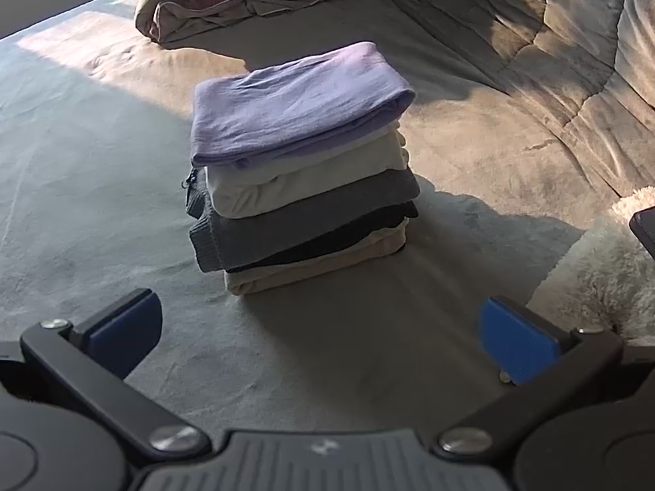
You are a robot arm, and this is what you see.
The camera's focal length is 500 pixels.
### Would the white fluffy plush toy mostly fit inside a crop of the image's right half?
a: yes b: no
a

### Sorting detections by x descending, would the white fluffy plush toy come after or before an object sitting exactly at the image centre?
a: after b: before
b

